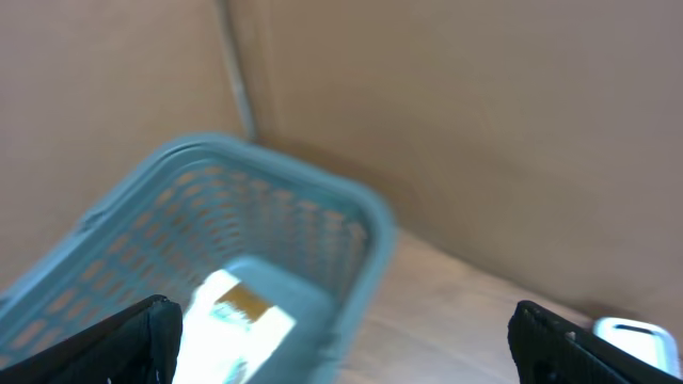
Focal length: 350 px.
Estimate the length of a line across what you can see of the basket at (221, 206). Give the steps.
Real span ≈ 33.0 cm
Edges: (56, 247), (385, 268)
Span in pixels = sqrt((385 - 56)^2 + (268 - 247)^2) = 330 px
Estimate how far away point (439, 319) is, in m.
0.575
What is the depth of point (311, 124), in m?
0.628
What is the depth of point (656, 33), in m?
0.291
